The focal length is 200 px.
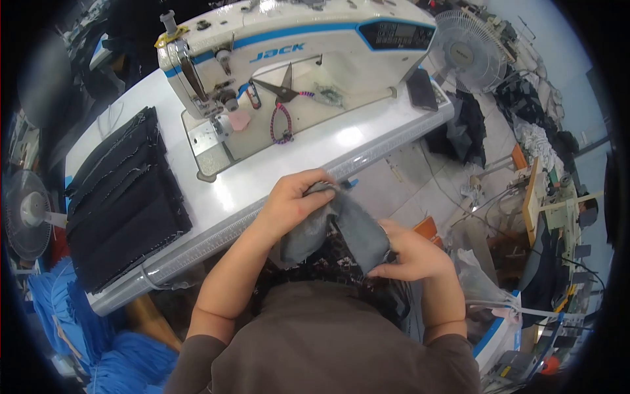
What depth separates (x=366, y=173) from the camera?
1185mm

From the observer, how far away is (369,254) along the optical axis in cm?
25.4

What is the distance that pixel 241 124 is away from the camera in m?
0.351

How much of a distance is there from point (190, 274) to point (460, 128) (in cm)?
135.8

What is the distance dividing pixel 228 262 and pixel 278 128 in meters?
0.250

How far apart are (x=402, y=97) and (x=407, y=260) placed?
40.8 cm

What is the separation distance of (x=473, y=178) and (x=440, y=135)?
434mm

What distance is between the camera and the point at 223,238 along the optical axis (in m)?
0.322

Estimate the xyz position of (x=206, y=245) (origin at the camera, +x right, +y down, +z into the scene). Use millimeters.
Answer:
(-184, 82, 312)

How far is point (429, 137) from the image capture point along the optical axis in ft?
4.057

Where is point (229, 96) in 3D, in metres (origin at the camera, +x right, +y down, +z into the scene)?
(-0.113, -0.139, 0.236)

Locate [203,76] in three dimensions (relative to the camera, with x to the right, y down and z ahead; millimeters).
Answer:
(-129, -145, 184)

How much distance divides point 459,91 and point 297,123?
4.394 feet

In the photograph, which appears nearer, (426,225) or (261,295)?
(261,295)

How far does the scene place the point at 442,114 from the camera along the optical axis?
453mm

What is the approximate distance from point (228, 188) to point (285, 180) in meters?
0.133

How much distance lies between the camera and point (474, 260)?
0.626 meters

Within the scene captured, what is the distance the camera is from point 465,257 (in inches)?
26.26

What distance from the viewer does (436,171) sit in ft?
3.836
